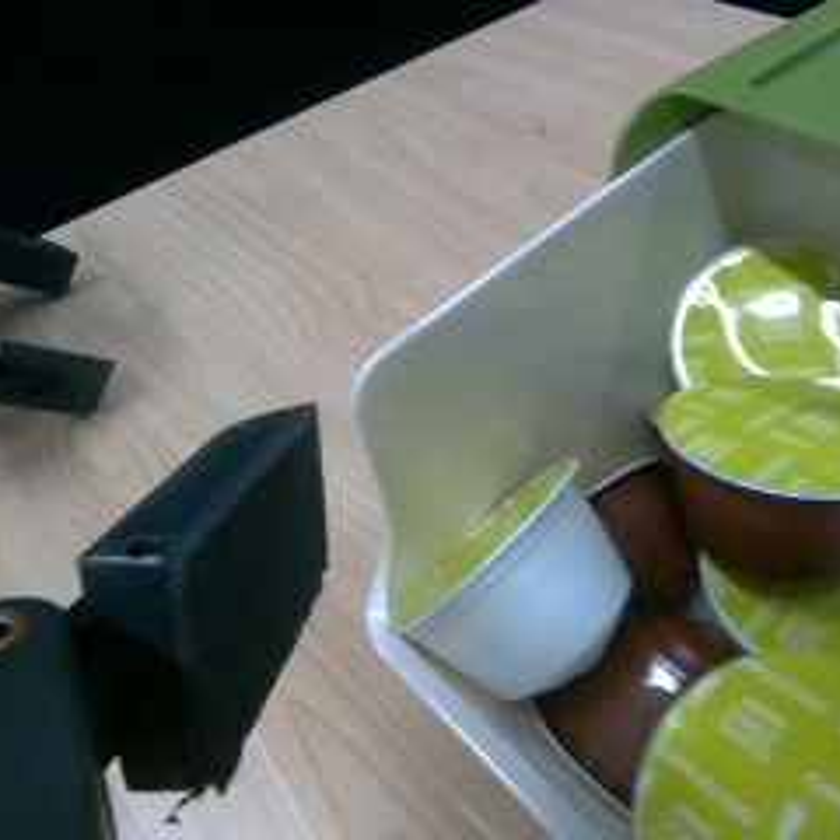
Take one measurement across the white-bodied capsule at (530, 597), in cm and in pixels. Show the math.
True span: about 4.0 cm
Edges: (452, 665), (605, 532)
Span in the image = sqrt((605 - 452)^2 + (665 - 532)^2) = 203 px
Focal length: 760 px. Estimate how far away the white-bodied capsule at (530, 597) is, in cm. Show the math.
Distance from the camera = focal length * true span / span in the image = 760 * 4.0 / 203 = 15.0 cm
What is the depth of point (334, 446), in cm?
27.9
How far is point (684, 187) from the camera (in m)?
0.182
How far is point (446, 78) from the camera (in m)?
0.482
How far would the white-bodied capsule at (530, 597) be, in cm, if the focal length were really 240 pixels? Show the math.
Distance from the camera = focal length * true span / span in the image = 240 * 4.0 / 203 = 4.7 cm
